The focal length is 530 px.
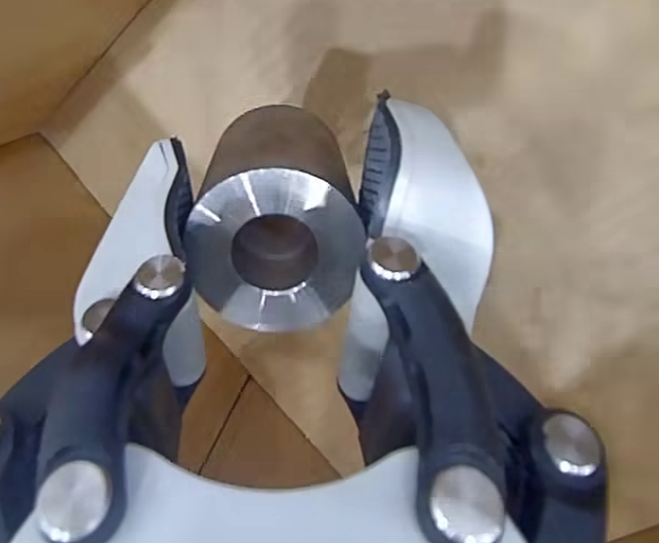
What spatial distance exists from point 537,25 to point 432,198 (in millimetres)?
97

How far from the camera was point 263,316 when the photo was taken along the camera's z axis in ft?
0.371

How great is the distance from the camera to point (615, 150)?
16.6 cm

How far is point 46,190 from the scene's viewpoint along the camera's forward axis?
0.653ft

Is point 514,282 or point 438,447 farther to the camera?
point 514,282

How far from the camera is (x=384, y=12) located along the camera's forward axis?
158 millimetres

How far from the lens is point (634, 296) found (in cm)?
18.9

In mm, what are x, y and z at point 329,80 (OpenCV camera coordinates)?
(-1, -66, 173)

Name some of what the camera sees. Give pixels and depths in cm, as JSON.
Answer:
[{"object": "metal cylinder", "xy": [272, 245], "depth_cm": 10.9}]

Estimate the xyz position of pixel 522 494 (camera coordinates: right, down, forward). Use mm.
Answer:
(26, 30, 80)

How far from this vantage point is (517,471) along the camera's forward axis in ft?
0.265

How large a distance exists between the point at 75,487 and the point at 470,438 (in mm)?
47

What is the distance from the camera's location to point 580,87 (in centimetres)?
15.8

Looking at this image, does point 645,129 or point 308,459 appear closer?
point 645,129

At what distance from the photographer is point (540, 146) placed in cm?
17.0

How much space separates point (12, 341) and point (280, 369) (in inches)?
4.29

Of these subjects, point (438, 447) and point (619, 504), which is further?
point (619, 504)

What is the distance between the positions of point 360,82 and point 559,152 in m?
0.070
